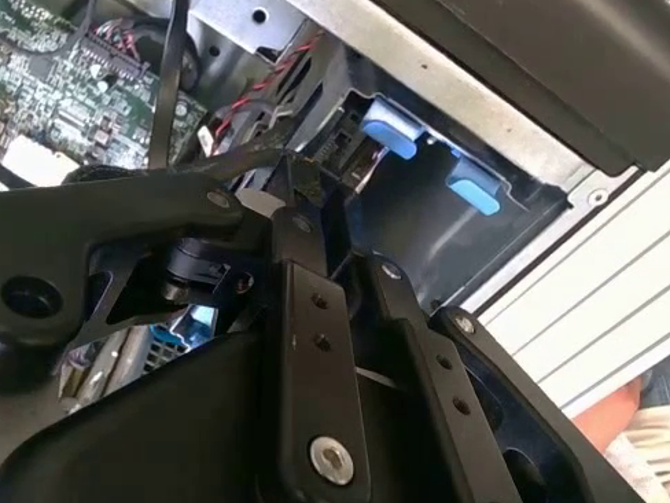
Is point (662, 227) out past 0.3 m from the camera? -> Yes
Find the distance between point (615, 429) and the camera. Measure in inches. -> 25.1 in
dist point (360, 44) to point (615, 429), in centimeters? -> 64.6 cm
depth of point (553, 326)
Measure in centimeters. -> 41.6 cm
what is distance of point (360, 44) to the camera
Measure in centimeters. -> 12.3 cm
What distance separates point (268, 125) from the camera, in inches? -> 7.5 in
